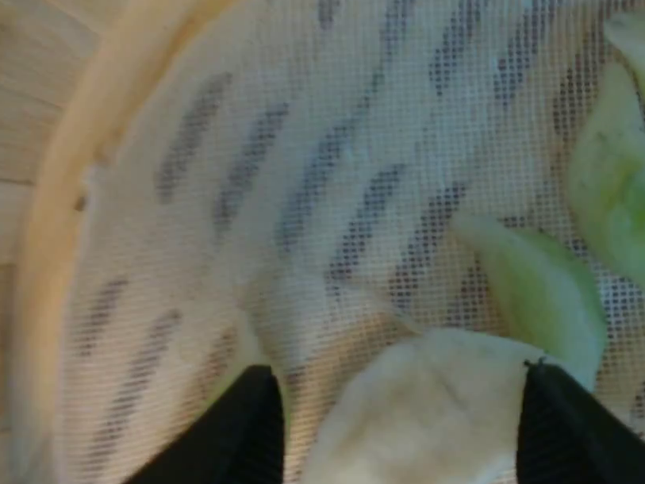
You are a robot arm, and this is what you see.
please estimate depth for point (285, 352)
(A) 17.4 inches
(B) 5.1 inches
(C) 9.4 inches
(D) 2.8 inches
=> B
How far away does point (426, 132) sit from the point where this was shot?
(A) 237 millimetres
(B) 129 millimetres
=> B
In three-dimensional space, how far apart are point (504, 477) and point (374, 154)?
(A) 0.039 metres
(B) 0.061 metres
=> B
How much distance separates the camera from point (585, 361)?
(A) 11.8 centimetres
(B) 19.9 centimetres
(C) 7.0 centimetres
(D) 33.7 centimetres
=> A
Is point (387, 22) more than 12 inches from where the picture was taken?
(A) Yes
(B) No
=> B
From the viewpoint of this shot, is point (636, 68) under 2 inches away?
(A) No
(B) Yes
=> A
